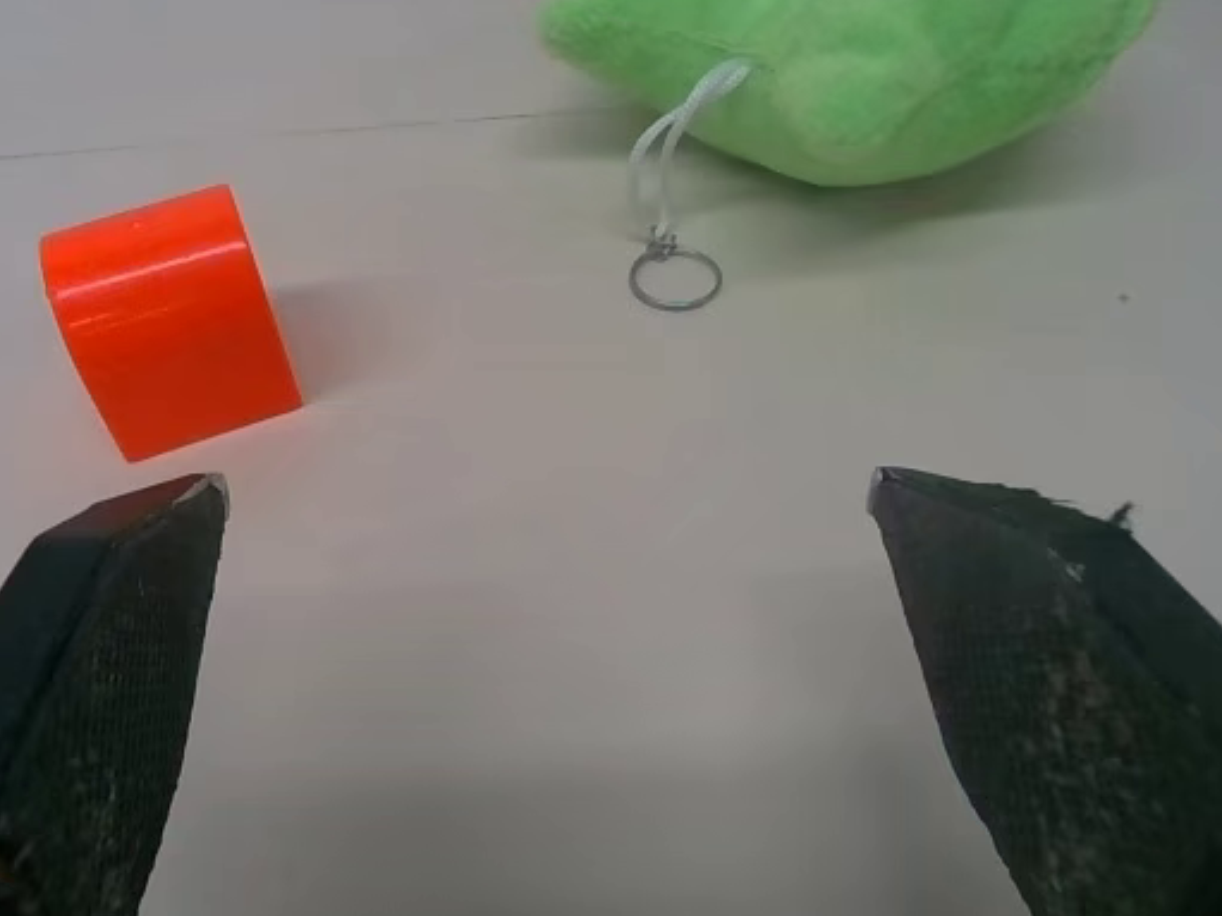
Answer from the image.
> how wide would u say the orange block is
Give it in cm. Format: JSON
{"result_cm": 3}
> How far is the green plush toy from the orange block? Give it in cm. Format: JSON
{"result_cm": 13}
